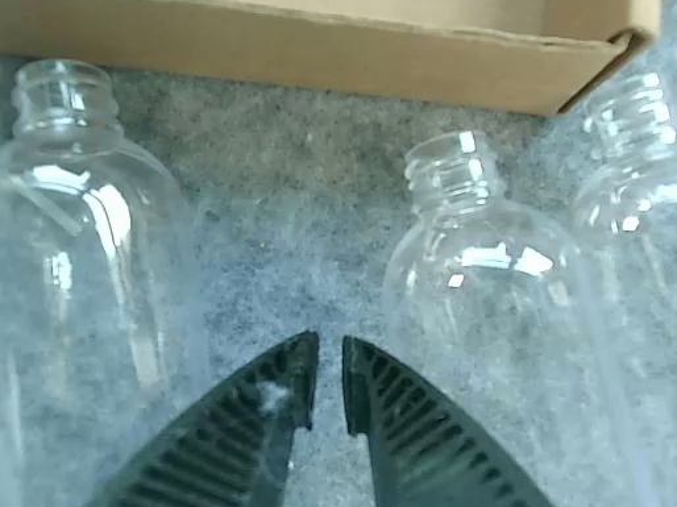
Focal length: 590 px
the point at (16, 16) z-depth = 12 centimeters
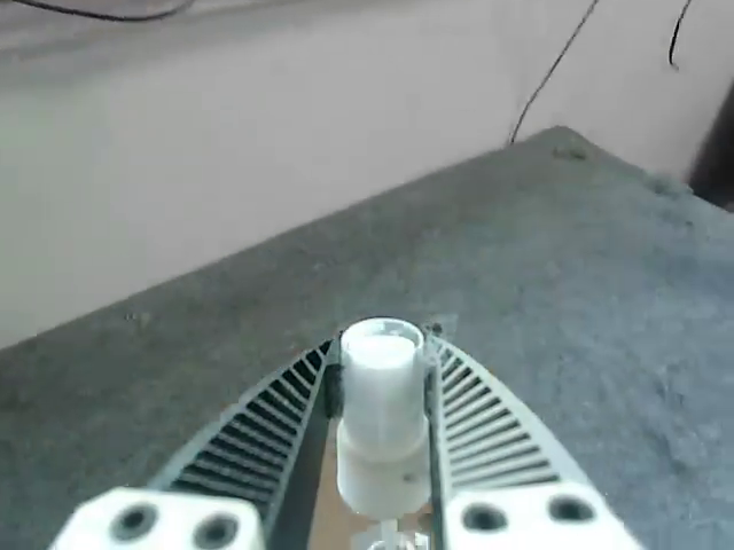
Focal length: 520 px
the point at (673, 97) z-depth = 87 centimeters
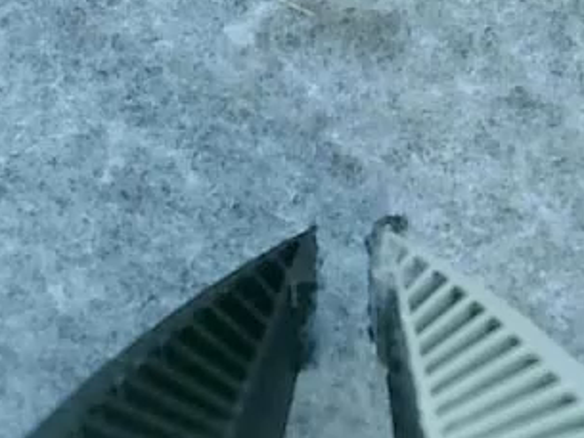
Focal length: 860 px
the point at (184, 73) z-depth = 14 centimeters
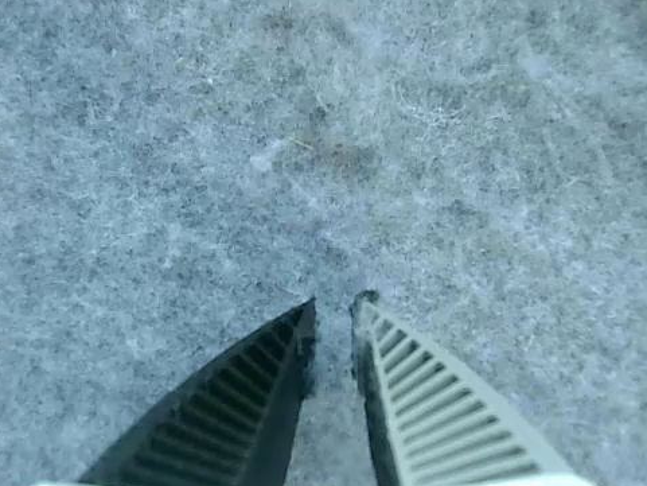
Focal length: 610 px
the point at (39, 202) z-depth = 14 centimeters
